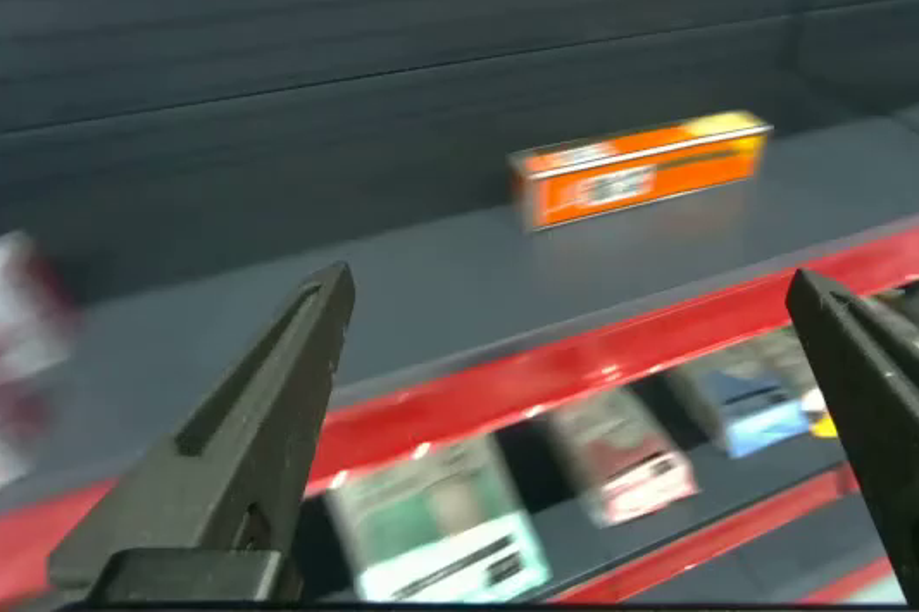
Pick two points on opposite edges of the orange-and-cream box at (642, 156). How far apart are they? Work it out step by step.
Physical span ≈ 5.2 cm
Edges: (637, 131), (651, 200)
Span in the image = √((651 − 637)² + (200 − 131)²) = 70 px
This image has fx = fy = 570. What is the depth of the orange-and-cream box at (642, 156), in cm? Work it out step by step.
Depth = focal length × physical span ÷ span in the image = 570 × 5.2 ÷ 70 = 42.3 cm
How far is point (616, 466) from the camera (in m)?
0.698
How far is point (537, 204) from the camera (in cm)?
40.5
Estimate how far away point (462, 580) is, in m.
0.592
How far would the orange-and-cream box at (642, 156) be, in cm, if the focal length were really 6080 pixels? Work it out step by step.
Depth = focal length × physical span ÷ span in the image = 6080 × 5.2 ÷ 70 = 451.7 cm
